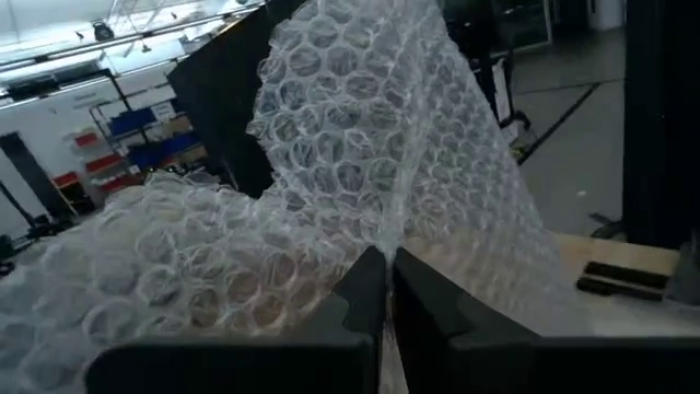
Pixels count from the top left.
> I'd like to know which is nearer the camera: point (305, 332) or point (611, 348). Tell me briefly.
Closer: point (611, 348)
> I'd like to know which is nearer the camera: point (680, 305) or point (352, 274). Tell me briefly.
Closer: point (352, 274)
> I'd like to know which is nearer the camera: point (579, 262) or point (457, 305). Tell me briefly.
Closer: point (457, 305)
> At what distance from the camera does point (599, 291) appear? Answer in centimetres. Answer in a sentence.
The depth is 69.7cm.
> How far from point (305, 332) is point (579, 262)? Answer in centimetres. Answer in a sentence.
They're about 90.8cm apart.
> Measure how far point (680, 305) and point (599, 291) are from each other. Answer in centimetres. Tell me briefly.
Just about 11.7cm.
